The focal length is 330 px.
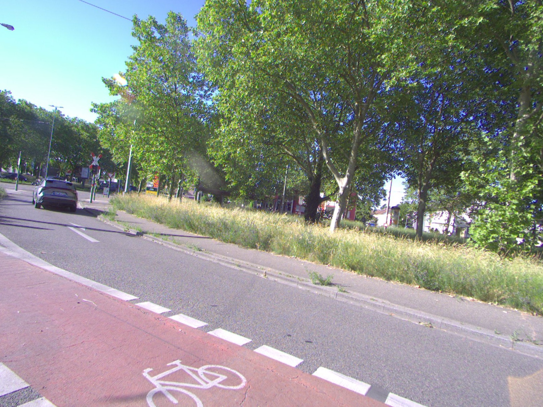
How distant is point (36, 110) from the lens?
81.0 meters

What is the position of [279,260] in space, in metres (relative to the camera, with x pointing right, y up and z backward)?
(0.24, -1.64, -10.00)

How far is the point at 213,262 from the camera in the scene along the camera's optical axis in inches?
360

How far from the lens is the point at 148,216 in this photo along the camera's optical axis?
18.0 meters

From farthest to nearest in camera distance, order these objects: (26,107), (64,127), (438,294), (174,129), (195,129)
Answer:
1. (64,127)
2. (26,107)
3. (195,129)
4. (174,129)
5. (438,294)

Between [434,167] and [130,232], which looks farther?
[434,167]

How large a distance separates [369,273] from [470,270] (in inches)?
94.7

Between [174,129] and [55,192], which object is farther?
[174,129]

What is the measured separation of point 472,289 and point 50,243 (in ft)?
33.9

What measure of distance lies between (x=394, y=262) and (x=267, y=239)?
472 cm

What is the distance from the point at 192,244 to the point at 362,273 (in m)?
5.38

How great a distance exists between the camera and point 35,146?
237 feet

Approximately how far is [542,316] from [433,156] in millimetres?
24470

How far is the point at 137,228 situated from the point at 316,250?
295 inches

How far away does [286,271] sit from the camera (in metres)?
8.48

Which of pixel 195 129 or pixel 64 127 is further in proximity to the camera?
pixel 64 127

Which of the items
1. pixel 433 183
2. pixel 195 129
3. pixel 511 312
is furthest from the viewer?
pixel 433 183

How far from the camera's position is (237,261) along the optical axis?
9173mm

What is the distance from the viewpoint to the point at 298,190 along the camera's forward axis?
62.6 metres

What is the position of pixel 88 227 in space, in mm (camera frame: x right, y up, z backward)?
(-7230, -915, -13335)

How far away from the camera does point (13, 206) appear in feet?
56.8

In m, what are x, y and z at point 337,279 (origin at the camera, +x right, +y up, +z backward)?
(1.62, -1.79, -8.06)

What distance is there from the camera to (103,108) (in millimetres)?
22575
